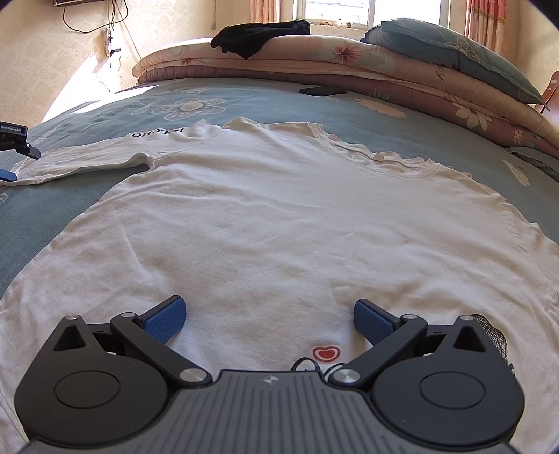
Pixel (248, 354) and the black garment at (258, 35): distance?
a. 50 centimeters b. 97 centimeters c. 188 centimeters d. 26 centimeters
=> b. 97 centimeters
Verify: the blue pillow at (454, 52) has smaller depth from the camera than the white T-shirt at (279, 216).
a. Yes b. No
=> b. No
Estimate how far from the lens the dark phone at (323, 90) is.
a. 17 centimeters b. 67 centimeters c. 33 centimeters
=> b. 67 centimeters
